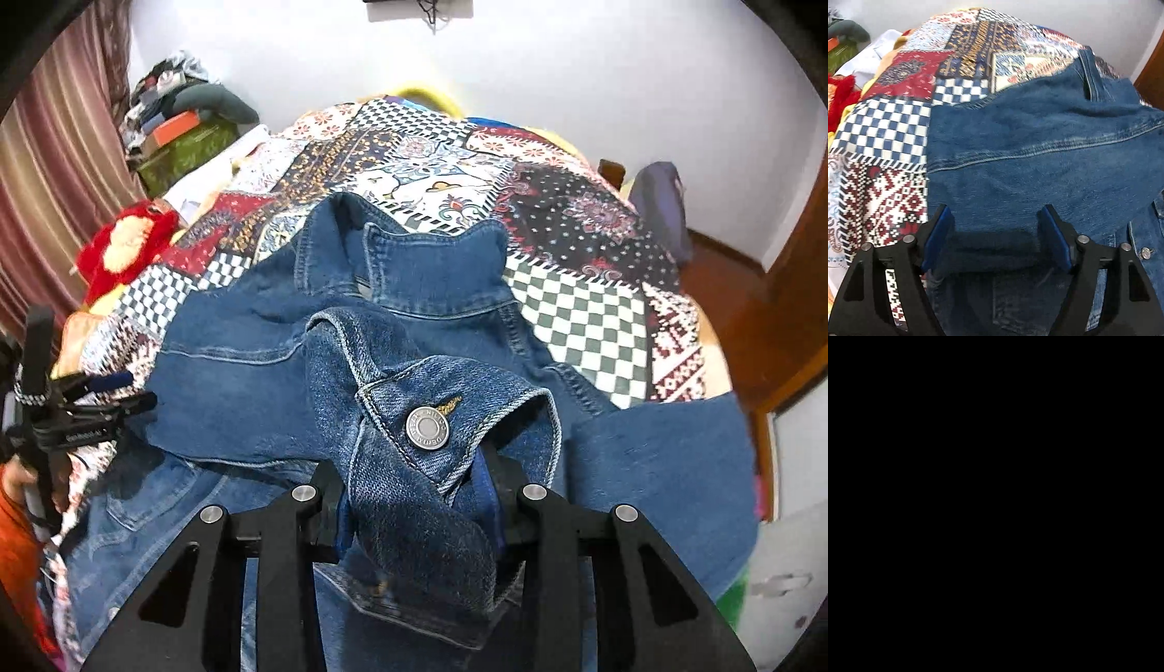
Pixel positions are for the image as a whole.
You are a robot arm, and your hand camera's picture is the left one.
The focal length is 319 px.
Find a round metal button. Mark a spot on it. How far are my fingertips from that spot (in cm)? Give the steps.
Where the fingertips would meet: pixel (419, 437), depth ≈ 12.9 cm
Round metal button: pixel (426, 427), depth ≈ 10.3 cm
Ahead = object depth − fingertip depth = 10.3 − 12.9 = -2.6 cm
Right of the fingertips ≈ 0.2 cm
Down from the fingertips ≈ -1.1 cm
Distance = √(ahead² + right² + down²) = √((-2.6)² + 0.2² + (-1.1)²) = 2.8 cm
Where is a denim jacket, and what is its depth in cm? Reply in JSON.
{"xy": [414, 310], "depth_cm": 24.7}
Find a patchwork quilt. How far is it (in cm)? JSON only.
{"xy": [584, 310], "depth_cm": 26.0}
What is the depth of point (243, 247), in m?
0.371
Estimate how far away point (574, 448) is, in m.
0.174
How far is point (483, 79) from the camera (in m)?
0.934
